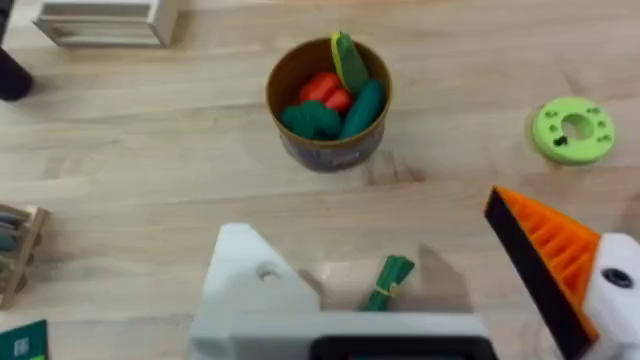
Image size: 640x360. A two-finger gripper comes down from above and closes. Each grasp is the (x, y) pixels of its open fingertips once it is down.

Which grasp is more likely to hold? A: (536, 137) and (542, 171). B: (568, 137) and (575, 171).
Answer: B

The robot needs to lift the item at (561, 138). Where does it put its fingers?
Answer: [[567, 133], [605, 165]]

